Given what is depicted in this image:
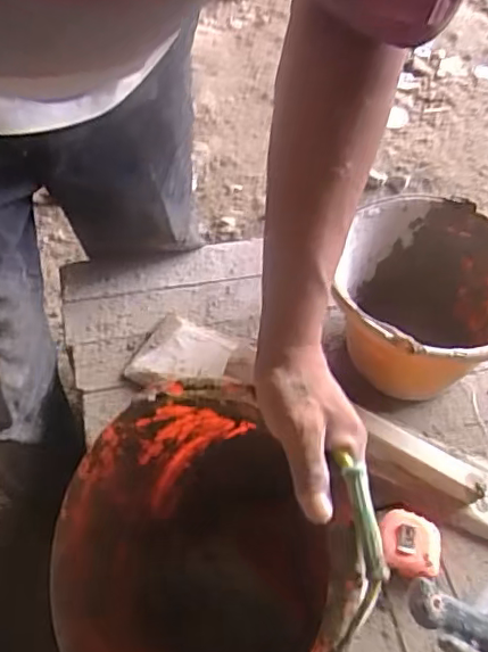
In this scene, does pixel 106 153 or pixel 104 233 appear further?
pixel 104 233

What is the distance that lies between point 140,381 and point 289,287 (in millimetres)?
389

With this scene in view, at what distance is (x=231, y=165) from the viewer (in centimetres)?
166.4

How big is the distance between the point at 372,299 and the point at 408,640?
0.418 metres

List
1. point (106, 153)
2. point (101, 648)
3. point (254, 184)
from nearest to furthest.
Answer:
point (101, 648)
point (106, 153)
point (254, 184)

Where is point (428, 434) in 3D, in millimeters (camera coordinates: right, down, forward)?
(225, 132, 756)

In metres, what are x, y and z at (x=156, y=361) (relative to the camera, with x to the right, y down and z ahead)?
(-0.112, 0.046, 0.817)

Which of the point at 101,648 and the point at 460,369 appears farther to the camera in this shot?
the point at 460,369

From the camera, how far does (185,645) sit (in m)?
0.532

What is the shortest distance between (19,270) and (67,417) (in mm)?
534

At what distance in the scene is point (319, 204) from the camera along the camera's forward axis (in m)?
0.451

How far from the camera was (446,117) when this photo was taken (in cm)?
185.1

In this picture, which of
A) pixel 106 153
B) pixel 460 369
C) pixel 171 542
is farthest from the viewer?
pixel 460 369

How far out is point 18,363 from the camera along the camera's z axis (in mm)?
702

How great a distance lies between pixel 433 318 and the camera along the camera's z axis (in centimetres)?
83.2

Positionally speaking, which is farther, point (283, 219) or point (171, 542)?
point (171, 542)

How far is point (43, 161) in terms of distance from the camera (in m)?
0.608

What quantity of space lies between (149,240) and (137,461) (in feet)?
1.157

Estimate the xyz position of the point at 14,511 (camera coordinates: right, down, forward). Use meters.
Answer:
(-0.393, 0.318, 1.083)

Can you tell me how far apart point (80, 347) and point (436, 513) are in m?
0.486

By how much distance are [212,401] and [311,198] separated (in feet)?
0.567

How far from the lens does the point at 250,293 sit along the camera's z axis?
89.2 centimetres

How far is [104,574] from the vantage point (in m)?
0.575
